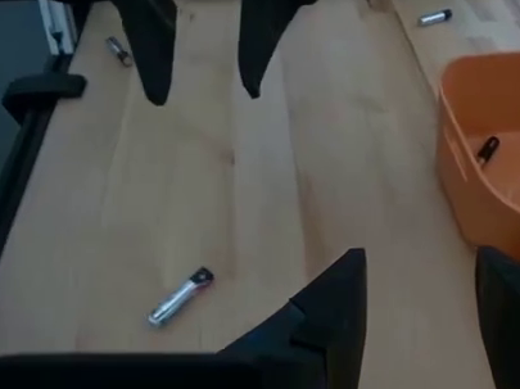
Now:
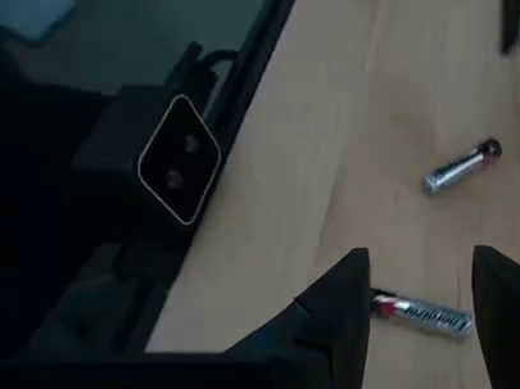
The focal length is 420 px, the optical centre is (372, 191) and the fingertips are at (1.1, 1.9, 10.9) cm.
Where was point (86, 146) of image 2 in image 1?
out of view
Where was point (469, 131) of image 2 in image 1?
[190, 261]
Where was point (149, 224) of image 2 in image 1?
out of view
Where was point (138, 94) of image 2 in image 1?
out of view
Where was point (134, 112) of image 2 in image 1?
out of view
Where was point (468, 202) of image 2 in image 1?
[187, 323]
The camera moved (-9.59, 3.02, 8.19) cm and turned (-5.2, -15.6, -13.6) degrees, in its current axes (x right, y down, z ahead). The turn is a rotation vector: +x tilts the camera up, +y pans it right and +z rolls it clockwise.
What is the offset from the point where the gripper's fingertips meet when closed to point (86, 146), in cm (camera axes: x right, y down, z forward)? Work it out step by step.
In image 1: out of view, so can't triangulate
Depth by eye ~ 14.5 cm
Right of the camera = (x - centre x) * depth / focal length = (86 - 372) * 14.5 / 420 = -9.9 cm
Down from the camera = (y - centre y) * depth / focal length = (146 - 191) * 14.5 / 420 = -1.6 cm
Offset = (right, down, depth) - fingertips = (-9.9, -1.6, 14.5) - (1.1, 1.9, 10.9) = (-11.0, -3.5, 3.6) cm
Between the fingers? no
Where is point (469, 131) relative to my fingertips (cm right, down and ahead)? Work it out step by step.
In image 1: (190, 261)
Lens distortion: small
Corrected for the turn = (190, 261) rotated by (5.2, 15.6, 13.6) degrees = (308, 191)
Parallax in x = 308 - 469 = -161 px
Pixels from centre = 308 - 372 = -64 px
Depth = (focal length * move right - pixels from centre * move ahead) / parallax = (420 * (-9.59) - (-64) * 8.19) / (-161) = (-4027.8 - (-524.16)) / (-161) = -3503.64 / (-161) = 21.8 cm
Right of the camera = (x - centre x) * depth / focal length = (469 - 372) * 21.8 / 420 = 5.0 cm
Down from the camera = (y - centre y) * depth / focal length = (131 - 191) * 21.8 / 420 = -3.1 cm
Offset = (right, down, depth) - fingertips = (5.0, -3.1, 21.8) - (1.1, 1.9, 10.9) = (3.9, -5.0, 10.9) cm
Between the fingers? no
